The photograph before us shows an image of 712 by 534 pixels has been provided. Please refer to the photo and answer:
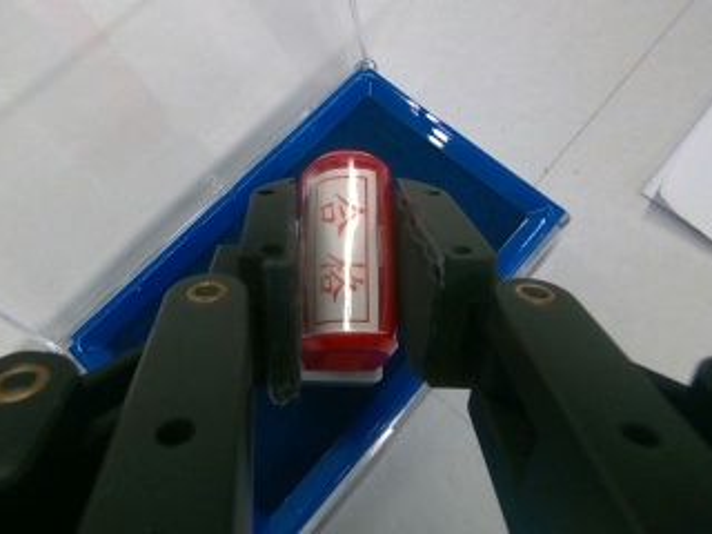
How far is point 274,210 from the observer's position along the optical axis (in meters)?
0.099

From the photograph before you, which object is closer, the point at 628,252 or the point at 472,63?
the point at 628,252

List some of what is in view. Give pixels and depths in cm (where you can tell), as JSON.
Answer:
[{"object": "red cylindrical stamp", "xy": [345, 261], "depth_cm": 10.2}, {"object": "open blue case", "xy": [461, 190]}]

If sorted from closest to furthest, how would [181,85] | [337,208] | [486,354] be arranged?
1. [486,354]
2. [337,208]
3. [181,85]

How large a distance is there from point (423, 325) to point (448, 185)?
7.7 centimetres

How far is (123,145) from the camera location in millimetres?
168

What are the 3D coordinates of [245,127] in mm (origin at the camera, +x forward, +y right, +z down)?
(174, -41, -51)

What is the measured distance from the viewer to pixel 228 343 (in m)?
0.067

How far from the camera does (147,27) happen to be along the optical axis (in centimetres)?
18.5

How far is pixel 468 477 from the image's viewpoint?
144mm

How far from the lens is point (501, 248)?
15.1 centimetres

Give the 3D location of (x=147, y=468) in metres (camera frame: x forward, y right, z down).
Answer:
(0.048, -0.021, 0.021)

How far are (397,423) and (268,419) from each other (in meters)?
0.040

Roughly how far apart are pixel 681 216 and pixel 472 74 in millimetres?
88

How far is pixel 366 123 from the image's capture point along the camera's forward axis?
6.34 inches

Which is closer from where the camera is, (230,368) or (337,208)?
(230,368)

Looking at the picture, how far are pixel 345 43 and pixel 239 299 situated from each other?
0.146 m

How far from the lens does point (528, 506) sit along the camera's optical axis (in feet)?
0.224
